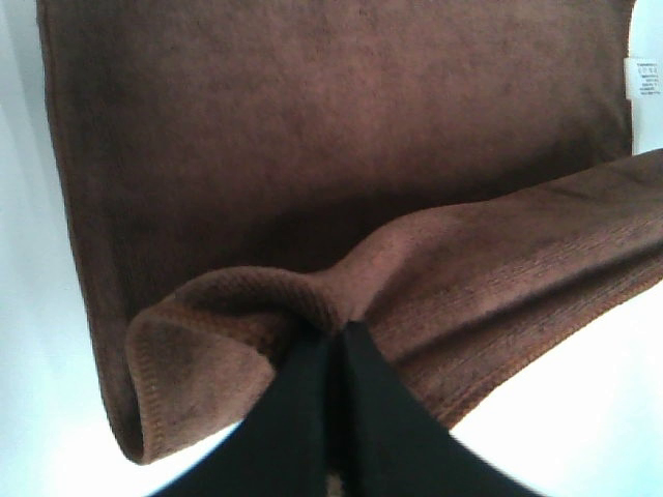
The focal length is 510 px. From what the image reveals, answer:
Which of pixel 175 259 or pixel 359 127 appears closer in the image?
pixel 175 259

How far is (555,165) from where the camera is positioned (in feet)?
0.94

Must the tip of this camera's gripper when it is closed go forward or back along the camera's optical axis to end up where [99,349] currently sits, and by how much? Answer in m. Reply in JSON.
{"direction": "forward", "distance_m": 0.054}

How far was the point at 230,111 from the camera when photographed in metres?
0.19

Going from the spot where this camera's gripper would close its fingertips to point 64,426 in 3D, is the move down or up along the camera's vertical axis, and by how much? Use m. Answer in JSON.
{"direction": "down", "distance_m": 0.036}

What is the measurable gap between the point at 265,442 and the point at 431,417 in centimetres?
2.6

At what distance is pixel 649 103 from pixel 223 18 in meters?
0.29

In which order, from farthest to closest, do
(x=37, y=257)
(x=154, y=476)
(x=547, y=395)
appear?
(x=547, y=395) → (x=154, y=476) → (x=37, y=257)

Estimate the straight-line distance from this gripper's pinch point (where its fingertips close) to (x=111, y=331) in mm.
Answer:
92

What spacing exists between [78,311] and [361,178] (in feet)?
0.40

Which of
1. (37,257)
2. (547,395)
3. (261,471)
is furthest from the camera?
(547,395)

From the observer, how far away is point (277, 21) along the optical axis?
0.20m

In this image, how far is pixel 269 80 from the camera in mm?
199

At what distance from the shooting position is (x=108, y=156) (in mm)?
173

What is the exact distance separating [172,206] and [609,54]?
10.77 inches

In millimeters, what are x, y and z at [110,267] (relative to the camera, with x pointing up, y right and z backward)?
(-14, -74, -174)

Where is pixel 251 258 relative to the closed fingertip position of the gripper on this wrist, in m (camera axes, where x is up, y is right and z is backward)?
(0.019, -0.031, -0.079)

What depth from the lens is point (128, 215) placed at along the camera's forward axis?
0.18 m

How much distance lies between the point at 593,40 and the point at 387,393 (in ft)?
0.95

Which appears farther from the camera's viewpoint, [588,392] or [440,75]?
[588,392]

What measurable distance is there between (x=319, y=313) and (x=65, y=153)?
108 millimetres

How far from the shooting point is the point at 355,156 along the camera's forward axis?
222mm

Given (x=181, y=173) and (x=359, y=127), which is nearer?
(x=181, y=173)

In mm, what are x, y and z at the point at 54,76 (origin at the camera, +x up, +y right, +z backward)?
(48, -88, -165)

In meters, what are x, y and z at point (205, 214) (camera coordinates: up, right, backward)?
(0.004, -0.046, -0.190)

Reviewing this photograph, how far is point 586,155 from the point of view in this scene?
0.30 metres

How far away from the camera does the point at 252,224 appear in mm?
199
